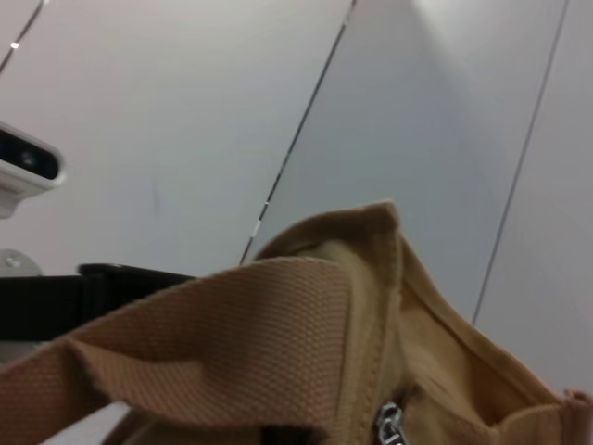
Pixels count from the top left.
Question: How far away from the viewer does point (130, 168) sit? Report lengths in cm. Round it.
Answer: 72 centimeters.

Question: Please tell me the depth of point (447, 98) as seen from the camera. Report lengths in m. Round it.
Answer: 0.74 meters.

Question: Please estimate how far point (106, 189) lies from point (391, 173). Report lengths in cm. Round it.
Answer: 36 centimeters.

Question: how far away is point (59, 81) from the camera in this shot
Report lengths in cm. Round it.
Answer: 66 centimeters.

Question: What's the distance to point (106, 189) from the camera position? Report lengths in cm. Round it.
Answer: 71 centimeters.

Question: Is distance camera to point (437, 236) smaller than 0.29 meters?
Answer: No.

